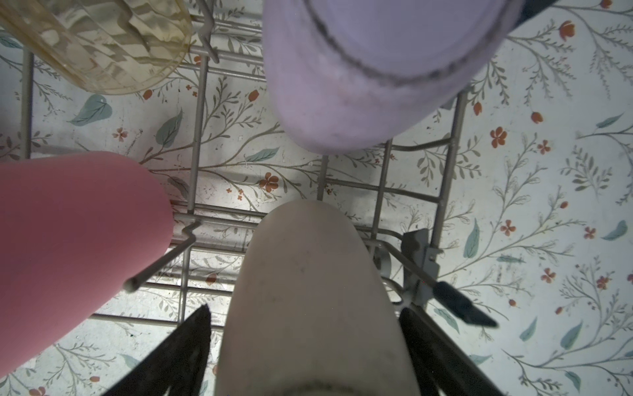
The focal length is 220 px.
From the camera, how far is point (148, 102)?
17.9 cm

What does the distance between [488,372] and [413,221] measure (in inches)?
6.43

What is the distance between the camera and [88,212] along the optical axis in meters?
0.094

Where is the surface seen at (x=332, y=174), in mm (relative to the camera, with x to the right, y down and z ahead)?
(23, -16, 194)

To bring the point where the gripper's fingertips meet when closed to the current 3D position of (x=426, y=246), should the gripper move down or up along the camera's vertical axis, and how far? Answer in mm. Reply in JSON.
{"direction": "up", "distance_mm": 24}

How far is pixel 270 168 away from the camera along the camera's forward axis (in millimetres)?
190

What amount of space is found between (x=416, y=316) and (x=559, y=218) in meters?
0.236

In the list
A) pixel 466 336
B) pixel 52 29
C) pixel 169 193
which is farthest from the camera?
pixel 466 336

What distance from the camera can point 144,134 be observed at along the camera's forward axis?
181 mm

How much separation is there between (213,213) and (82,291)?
10.2 centimetres

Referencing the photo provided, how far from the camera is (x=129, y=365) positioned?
0.639ft

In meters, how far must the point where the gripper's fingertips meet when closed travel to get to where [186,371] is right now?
0.046

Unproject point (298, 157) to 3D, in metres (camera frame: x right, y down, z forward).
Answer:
(-0.007, -0.029, 0.191)

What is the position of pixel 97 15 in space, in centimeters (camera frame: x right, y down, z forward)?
(-9.0, -7.2, 9.5)

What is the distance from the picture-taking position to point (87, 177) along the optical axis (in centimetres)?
10.3

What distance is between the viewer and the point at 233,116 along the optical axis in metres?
0.184

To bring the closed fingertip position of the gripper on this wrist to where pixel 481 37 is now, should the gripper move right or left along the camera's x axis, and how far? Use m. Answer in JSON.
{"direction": "right", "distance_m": 0.038}

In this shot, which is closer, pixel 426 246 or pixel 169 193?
pixel 426 246

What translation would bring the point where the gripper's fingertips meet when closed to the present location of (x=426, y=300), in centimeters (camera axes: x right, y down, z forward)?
(6.5, 0.3, 2.6)

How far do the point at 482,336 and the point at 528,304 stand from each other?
0.053 m

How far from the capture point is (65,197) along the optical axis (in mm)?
90

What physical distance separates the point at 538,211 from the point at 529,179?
0.099 feet

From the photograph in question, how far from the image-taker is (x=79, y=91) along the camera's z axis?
0.575 ft

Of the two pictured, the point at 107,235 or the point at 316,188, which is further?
the point at 316,188

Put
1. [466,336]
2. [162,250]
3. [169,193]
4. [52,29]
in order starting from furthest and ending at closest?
[466,336]
[169,193]
[162,250]
[52,29]

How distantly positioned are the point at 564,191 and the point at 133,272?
0.352 m

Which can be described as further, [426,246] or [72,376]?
[72,376]
